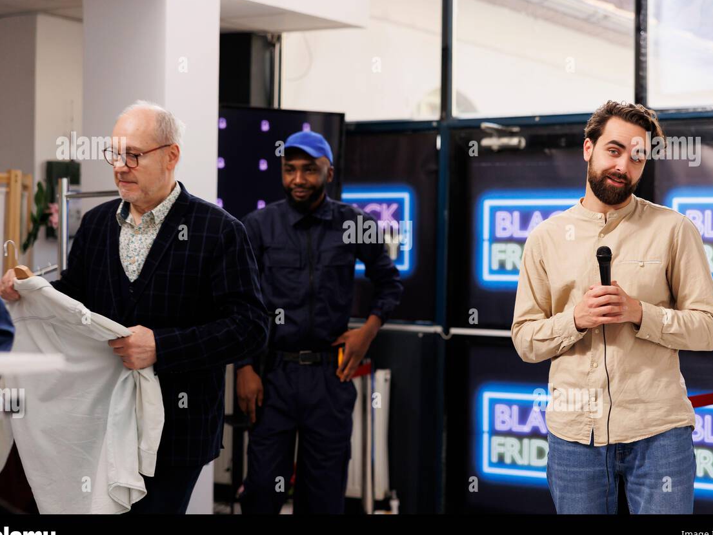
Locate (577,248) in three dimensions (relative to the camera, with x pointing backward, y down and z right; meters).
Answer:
(-2.80, -0.05, 0.63)

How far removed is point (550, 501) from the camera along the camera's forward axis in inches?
189

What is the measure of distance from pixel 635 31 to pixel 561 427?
2.62 metres

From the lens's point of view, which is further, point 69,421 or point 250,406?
point 250,406

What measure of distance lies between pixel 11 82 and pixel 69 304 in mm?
2971

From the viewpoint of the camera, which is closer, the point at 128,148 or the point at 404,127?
the point at 128,148

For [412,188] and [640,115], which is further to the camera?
[412,188]

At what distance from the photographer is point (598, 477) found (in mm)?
2671

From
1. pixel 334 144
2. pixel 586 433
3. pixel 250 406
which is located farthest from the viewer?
pixel 334 144

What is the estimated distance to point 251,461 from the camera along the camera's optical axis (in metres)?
4.19

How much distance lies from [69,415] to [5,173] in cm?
238

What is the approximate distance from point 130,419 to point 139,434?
5cm

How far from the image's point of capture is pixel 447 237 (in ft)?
16.5

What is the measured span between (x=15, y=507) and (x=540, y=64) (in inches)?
129

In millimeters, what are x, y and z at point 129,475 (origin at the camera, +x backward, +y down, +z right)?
(-2812, 588, -640)

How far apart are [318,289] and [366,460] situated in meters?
1.12

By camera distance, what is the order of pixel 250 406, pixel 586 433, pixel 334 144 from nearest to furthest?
pixel 586 433
pixel 250 406
pixel 334 144

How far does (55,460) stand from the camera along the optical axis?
295 cm

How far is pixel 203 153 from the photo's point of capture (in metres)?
4.42

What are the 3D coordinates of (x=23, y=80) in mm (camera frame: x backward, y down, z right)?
(-5351, -1000, -1785)

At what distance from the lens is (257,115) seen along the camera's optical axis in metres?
4.82

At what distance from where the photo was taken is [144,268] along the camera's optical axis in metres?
2.90

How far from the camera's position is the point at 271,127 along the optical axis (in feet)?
15.9
